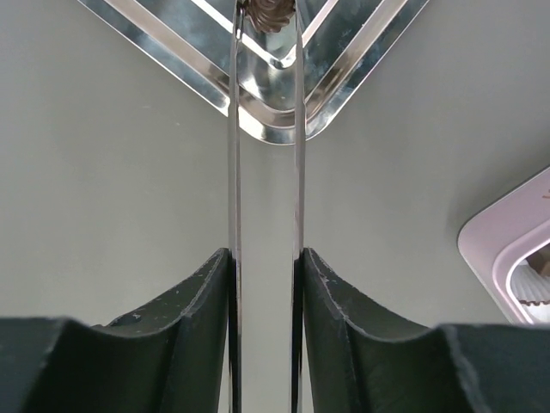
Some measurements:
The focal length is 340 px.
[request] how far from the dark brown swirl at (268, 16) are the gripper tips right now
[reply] 5.5 in in a straight line.
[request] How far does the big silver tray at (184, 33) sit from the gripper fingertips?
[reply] The fingertips are 5.8 in from the big silver tray at (184, 33).
